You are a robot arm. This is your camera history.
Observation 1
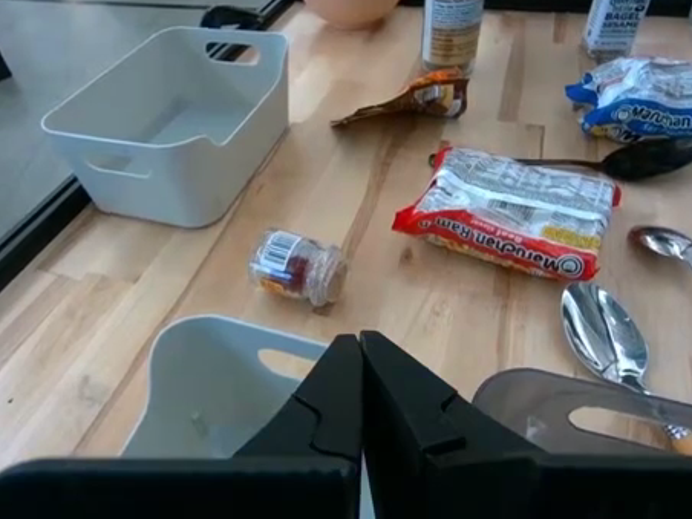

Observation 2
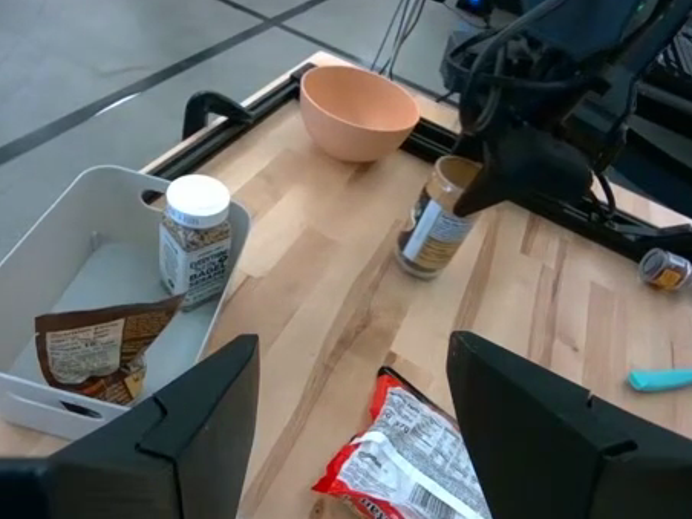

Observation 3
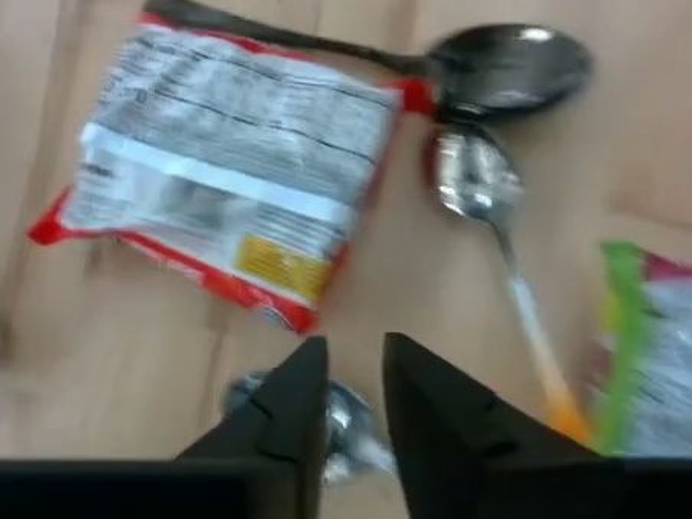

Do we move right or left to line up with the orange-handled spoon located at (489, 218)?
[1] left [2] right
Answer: 2
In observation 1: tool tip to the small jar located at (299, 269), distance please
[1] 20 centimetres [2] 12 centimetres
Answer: 1
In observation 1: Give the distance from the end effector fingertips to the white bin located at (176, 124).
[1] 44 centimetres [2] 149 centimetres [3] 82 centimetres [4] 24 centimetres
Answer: 1
